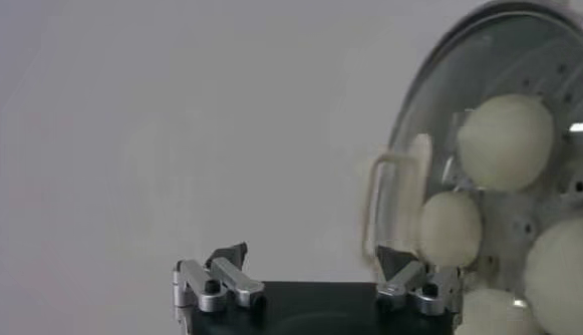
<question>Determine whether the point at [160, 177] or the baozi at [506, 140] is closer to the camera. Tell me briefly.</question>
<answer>The baozi at [506, 140].</answer>
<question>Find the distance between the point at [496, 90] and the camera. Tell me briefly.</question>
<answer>Around 289 millimeters.</answer>
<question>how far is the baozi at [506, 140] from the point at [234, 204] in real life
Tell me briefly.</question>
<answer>Approximately 385 millimeters.</answer>
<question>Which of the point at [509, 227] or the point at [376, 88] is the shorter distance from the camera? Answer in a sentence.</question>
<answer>It's the point at [509, 227].</answer>
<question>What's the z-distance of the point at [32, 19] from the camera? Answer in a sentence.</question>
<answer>Its depth is about 483 millimeters.</answer>
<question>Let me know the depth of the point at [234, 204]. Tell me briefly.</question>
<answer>Roughly 521 millimeters from the viewpoint.</answer>
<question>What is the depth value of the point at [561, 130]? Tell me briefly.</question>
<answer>230 millimeters, roughly.</answer>
